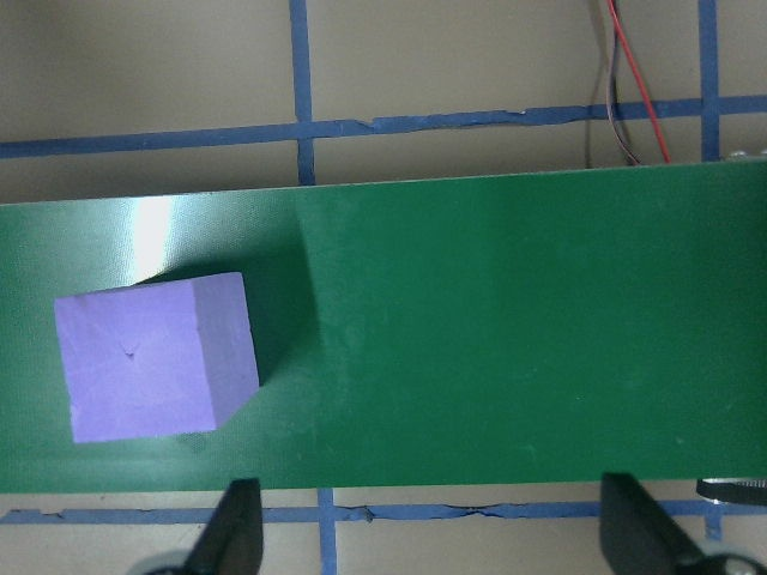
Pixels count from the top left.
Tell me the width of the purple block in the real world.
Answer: 3 in, roughly.
